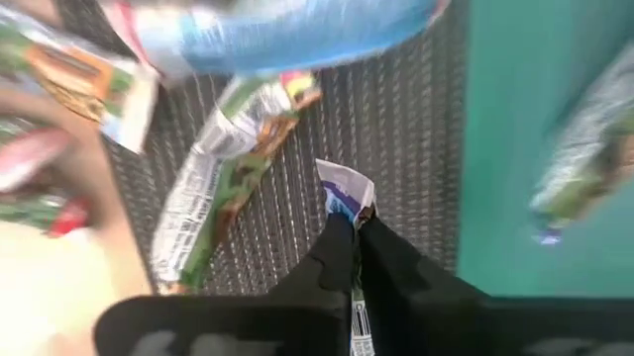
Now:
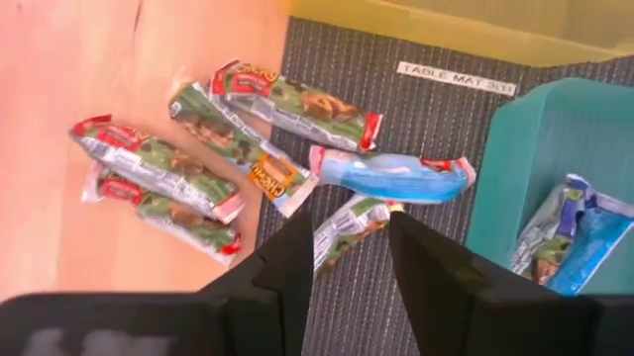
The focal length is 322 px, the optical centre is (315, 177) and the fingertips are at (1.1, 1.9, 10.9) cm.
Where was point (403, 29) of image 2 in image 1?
out of view
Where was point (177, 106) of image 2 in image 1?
out of view
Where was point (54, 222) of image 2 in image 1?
out of view
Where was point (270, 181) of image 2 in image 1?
[74, 97]
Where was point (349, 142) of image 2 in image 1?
out of view
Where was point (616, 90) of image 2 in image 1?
out of view
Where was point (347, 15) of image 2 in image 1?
out of view
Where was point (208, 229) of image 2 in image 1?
[10, 203]
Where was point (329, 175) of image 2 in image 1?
[164, 57]
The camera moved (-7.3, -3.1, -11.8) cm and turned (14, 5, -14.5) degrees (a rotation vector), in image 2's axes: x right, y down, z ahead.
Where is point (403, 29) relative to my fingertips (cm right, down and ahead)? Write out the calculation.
In image 1: out of view, so can't triangulate
Depth ≈ 23.6 cm
Right of the camera ≈ 6.5 cm
Down from the camera ≈ -11.0 cm
Offset = (right, down, depth) - fingertips = (6.5, -11.0, 23.6) - (1.1, 1.9, 10.9) = (5.4, -12.9, 12.7) cm
Would the fingertips close on that exact spot? no
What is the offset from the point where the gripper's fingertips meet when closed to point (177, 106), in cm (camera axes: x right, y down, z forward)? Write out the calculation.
In image 1: out of view, so can't triangulate
Depth ≈ 24.2 cm
Right of the camera = (x - centre x) × depth / focal length = (177 - 315) × 24.2 / 322 = -10.4 cm
Down from the camera = (y - centre y) × depth / focal length = (106 - 177) × 24.2 / 322 = -5.3 cm
Offset = (right, down, depth) - fingertips = (-10.4, -5.3, 24.2) - (1.1, 1.9, 10.9) = (-11.5, -7.2, 13.3) cm
Would the fingertips close on that exact spot? no
